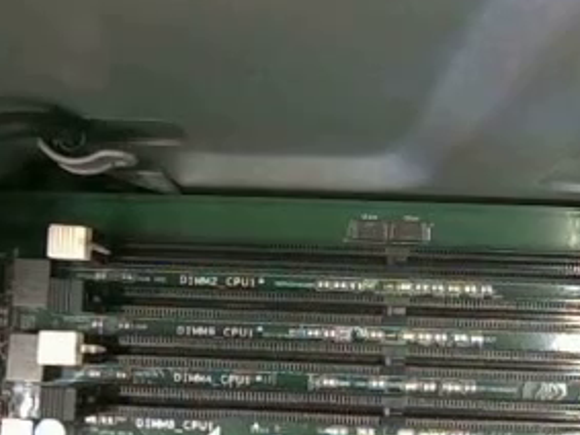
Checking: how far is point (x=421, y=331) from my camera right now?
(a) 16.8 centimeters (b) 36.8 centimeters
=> a
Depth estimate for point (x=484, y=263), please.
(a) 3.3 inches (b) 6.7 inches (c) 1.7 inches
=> b
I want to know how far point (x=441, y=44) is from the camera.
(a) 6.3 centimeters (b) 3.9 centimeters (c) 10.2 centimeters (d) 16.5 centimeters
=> c
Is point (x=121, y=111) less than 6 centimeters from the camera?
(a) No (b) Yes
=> a
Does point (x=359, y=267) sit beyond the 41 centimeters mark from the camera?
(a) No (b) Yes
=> a
